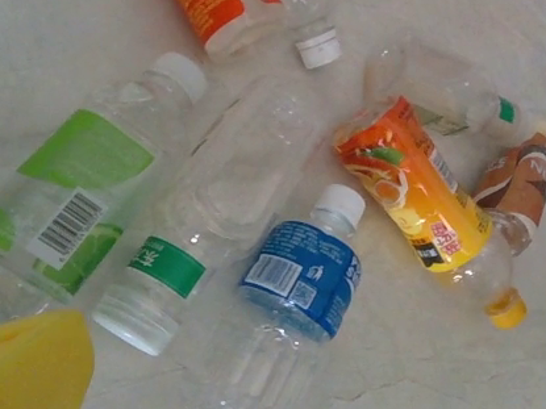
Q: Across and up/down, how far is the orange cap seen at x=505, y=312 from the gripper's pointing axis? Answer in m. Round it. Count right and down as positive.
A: 0.12, 0.22
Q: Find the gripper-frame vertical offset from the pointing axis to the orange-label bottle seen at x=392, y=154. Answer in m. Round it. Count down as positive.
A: 0.09
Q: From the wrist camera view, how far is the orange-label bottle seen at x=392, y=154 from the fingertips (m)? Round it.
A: 0.26
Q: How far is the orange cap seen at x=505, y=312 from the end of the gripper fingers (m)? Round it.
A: 0.34
